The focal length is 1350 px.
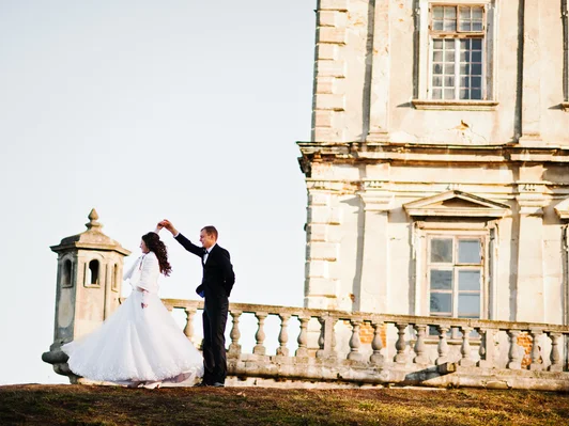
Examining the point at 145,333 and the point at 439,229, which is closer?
the point at 145,333

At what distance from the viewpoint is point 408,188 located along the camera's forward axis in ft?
81.5

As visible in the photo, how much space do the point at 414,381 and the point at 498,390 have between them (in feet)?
4.18

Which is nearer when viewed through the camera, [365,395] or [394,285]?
[365,395]

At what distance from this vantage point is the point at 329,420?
15.5 metres

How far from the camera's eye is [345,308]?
2444cm

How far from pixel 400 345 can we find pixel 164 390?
5.09 meters

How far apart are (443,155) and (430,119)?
81 centimetres

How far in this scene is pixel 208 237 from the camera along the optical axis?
1755 cm

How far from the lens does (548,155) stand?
2462 cm

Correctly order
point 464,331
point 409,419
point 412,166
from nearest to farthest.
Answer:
point 409,419, point 464,331, point 412,166

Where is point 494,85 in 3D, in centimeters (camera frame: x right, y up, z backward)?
(392, 238, -2517)

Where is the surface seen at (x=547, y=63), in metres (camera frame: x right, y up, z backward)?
(4.92, 2.80, -25.25)

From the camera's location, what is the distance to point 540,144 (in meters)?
24.7

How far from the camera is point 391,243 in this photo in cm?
2465

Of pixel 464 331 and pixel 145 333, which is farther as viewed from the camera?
pixel 464 331

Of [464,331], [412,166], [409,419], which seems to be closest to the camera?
[409,419]

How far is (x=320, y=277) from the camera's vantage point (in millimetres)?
24609

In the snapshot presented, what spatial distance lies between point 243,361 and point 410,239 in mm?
5733

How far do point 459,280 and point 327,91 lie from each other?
433 centimetres

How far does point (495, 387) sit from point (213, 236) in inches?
218

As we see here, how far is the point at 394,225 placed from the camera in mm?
24702

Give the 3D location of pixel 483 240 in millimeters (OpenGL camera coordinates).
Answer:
(3624, -505, -24497)
